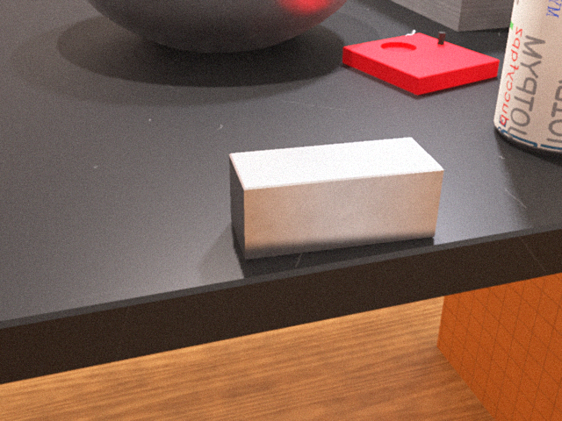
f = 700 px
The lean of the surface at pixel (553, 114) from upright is 0°.
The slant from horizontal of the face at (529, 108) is 90°.
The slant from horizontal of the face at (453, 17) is 90°.
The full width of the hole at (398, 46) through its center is 1.1 inches.
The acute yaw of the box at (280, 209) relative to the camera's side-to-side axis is 14°.
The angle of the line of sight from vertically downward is 61°.
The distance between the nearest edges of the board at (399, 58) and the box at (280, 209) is 6.2 inches.
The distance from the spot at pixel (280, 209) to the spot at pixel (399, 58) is 10.4 inches.
